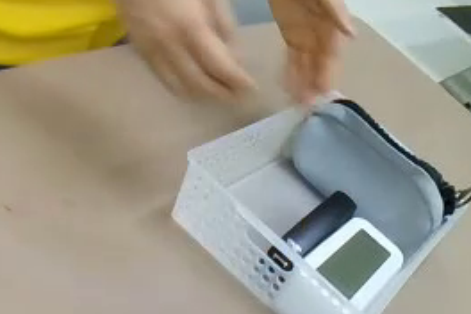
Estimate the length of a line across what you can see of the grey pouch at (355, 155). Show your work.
Real size ≈ 18.9 cm
Edges: (307, 119), (443, 222)
Size in the image = √((443 − 307)² + (222 − 119)²) = 171 px
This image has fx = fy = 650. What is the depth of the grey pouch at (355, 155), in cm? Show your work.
Distance from the camera = focal length × real size / size in the image = 650 × 18.9 / 171 = 71.8 cm
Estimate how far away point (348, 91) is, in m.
0.949
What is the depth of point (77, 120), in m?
0.607
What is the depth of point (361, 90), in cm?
98.0
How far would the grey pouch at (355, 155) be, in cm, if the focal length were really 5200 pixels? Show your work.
Distance from the camera = focal length × real size / size in the image = 5200 × 18.9 / 171 = 574.7 cm
